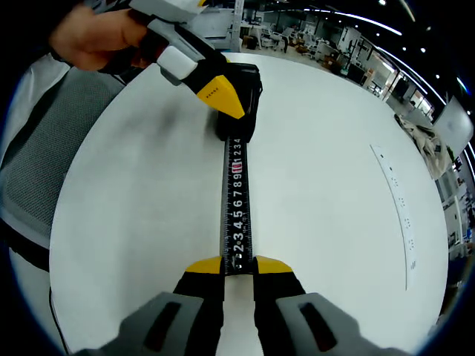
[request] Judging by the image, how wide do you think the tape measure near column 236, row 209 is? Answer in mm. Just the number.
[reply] 22
